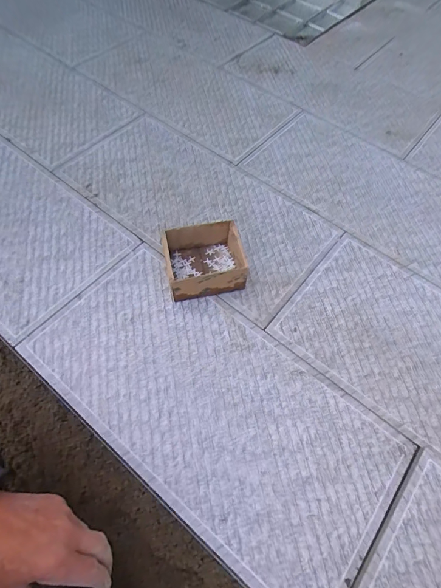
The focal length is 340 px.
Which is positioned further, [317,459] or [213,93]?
[213,93]

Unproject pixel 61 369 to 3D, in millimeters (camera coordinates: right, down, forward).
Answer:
(-260, 123, 559)

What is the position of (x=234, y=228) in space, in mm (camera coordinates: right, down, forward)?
(25, -122, 636)

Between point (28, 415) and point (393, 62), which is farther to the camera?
point (393, 62)

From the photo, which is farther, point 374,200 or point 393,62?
point 393,62

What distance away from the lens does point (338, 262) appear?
2.279 ft

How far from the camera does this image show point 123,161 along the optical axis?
79.6cm

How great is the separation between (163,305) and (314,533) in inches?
16.42

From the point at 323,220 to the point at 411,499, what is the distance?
52.3 cm

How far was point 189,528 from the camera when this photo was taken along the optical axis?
1.540 ft

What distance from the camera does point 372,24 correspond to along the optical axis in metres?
1.21

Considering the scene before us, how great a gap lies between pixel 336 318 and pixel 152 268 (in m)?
0.36

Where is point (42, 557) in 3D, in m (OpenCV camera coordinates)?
(-0.152, 0.225, 0.293)

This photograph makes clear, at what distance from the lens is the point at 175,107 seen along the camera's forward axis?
92.0 centimetres

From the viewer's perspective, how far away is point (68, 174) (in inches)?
30.27

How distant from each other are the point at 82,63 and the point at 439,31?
1.20m

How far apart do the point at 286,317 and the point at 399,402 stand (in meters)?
0.23

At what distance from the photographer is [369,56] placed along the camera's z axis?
3.642 feet

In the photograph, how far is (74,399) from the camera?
53.9 cm

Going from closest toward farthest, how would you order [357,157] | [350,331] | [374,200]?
[350,331], [374,200], [357,157]

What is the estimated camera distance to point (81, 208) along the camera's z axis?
0.72 m

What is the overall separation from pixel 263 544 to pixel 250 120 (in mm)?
916

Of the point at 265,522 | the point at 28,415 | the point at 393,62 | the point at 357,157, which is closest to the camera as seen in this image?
the point at 265,522
